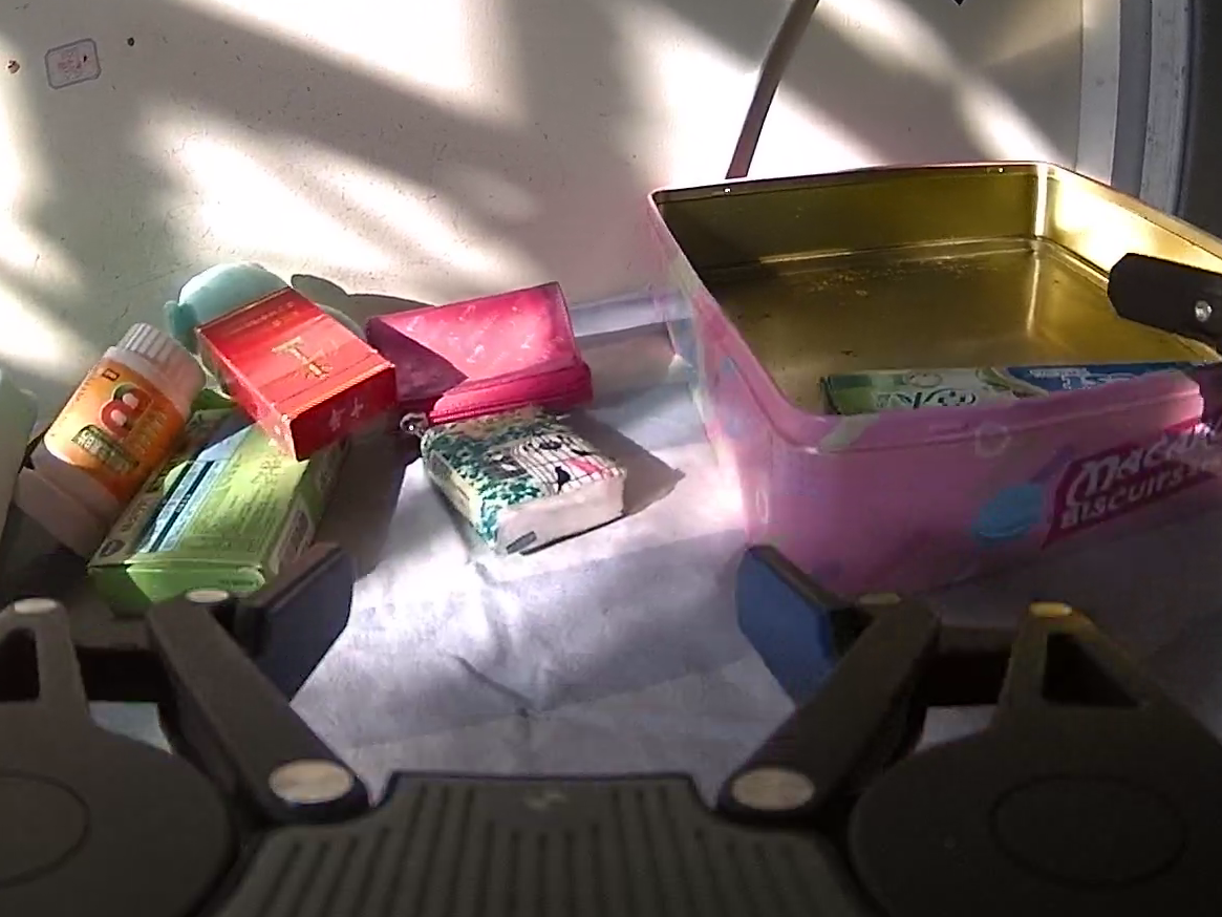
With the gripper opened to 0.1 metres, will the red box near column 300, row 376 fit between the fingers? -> Yes
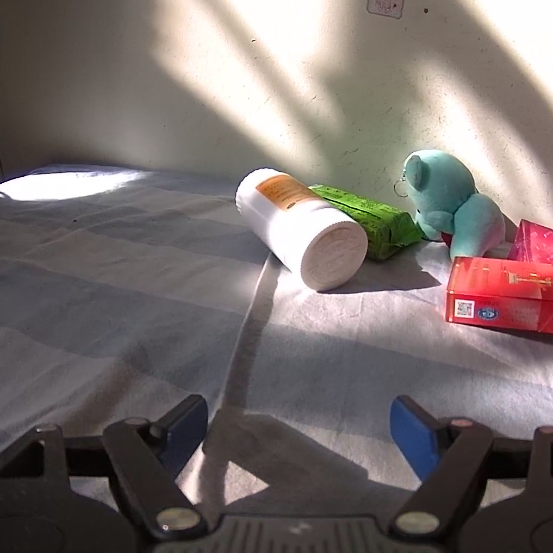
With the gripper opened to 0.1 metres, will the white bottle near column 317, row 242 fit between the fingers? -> Yes
